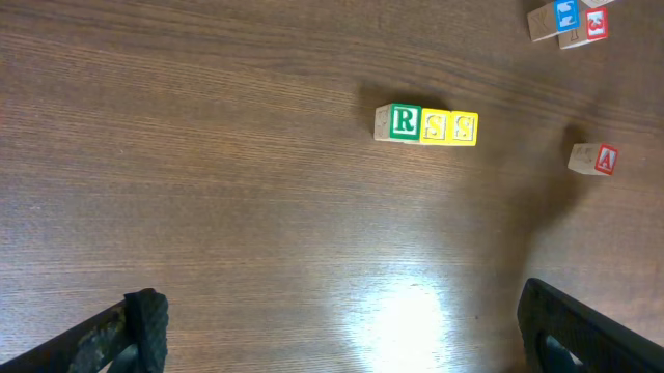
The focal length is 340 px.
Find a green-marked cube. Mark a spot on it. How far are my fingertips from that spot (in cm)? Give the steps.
Where the fingertips would meet: pixel (329, 306), depth ≈ 9.5 cm
Green-marked cube: pixel (397, 115), depth ≈ 28.8 cm
Ahead = object depth − fingertip depth = 28.8 − 9.5 = 19.3 cm
Right of the fingertips ≈ 5.6 cm
Down from the fingertips ≈ -9.5 cm
Straight-line distance = √(ahead² + right² + down²) = √(19.3² + 5.6² + (-9.5)²) = 22.2 cm
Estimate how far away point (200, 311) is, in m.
0.282
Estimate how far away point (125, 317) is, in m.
0.076
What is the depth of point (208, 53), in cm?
26.4
